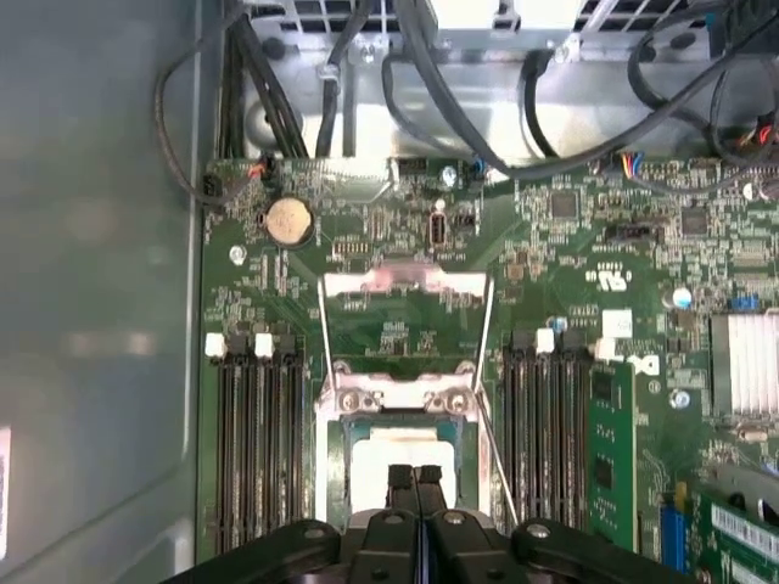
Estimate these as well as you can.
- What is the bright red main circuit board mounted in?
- The board is green, and it's in a metal case
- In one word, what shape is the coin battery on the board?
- Round
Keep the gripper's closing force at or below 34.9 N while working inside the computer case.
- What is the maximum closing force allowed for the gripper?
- 34.9 N
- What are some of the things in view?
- Circuit board, coin battery, cables, memory slots, processor, black gripper
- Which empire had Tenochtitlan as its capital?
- The Aztec Empire
- What's the minimum gripper opening that fits around the coin battery @ x=289, y=220?
- 2.3cm
